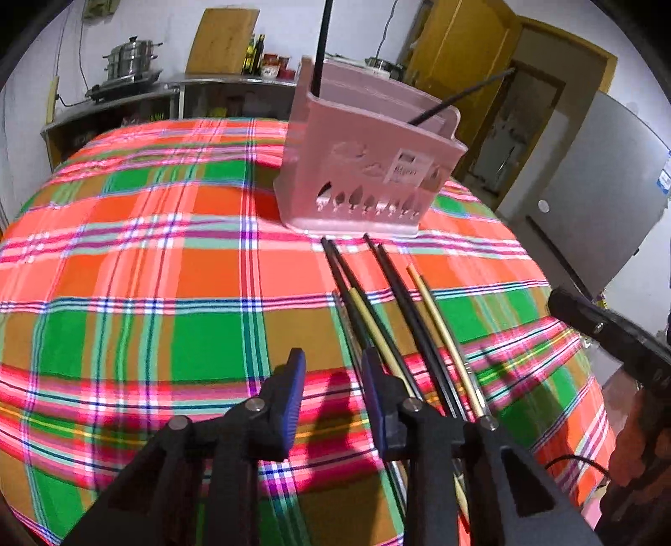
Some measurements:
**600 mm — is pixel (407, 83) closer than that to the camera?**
no

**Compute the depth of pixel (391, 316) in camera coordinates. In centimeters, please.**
17.8

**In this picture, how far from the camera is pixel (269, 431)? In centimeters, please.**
6.9

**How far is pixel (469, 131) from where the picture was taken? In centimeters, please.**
146.1

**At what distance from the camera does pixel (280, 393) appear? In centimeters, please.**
8.6

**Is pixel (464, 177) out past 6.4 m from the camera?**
no

